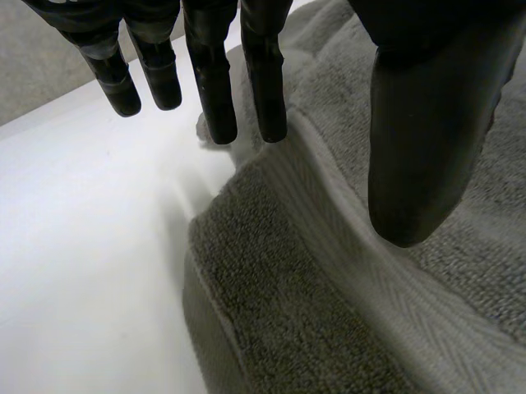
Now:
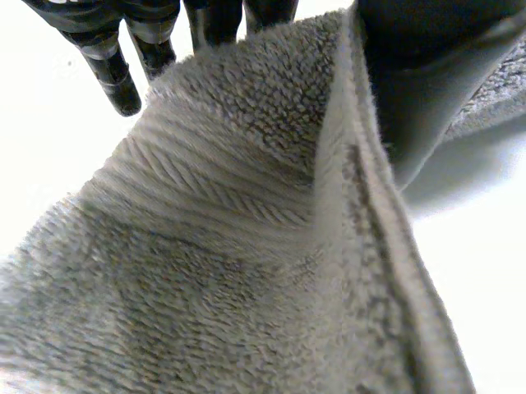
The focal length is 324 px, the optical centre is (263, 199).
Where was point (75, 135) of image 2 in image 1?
[93, 90]
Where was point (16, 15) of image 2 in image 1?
out of view
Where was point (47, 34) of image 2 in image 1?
out of view
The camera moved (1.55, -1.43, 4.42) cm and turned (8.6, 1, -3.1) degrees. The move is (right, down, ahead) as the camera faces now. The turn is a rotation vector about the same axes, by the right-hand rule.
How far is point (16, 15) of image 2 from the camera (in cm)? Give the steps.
In image 1: out of view, so can't triangulate
Depth ≈ 50.5 cm
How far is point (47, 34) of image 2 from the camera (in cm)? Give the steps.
In image 1: out of view, so can't triangulate
Depth ≈ 52.9 cm
